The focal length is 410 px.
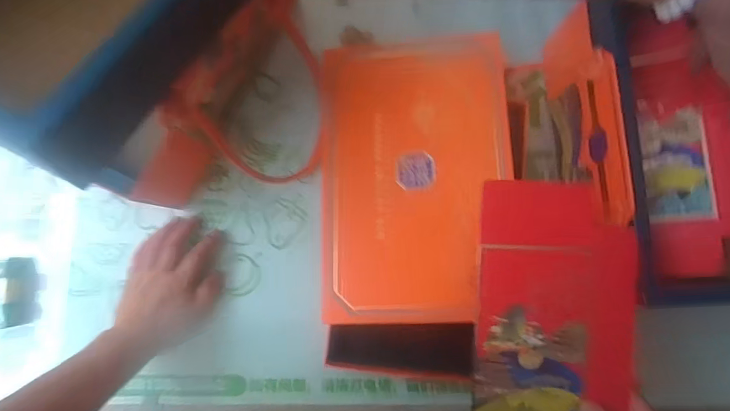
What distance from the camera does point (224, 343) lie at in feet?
1.756

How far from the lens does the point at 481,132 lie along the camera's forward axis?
1.587 feet

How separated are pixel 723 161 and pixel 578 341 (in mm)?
216

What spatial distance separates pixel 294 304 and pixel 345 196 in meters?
0.166

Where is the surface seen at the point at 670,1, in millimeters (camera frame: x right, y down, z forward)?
(256, -171, 334)

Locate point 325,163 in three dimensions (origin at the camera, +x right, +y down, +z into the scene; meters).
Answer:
(-0.050, -0.053, 0.524)

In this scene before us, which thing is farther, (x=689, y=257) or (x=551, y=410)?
(x=689, y=257)

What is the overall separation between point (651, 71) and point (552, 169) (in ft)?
0.512

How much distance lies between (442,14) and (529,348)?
46.5 centimetres

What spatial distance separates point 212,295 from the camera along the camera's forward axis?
0.538m

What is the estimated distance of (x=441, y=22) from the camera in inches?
22.83

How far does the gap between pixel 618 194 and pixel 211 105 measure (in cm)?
45.9

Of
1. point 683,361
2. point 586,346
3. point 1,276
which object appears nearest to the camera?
point 586,346

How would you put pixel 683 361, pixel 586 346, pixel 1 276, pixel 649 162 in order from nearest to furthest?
pixel 586 346 < pixel 649 162 < pixel 1 276 < pixel 683 361

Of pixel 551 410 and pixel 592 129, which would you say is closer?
pixel 551 410

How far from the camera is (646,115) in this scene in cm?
42.8

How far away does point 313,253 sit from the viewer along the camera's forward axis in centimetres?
56.1

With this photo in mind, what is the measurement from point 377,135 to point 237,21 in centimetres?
20.2

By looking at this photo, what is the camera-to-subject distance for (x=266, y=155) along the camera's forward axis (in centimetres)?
57.2

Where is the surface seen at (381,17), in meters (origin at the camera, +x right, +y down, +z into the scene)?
(0.023, -0.267, 0.578)

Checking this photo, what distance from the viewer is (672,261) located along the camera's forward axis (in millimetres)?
466

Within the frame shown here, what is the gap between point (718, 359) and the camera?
2.528 ft

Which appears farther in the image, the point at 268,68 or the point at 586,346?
the point at 268,68
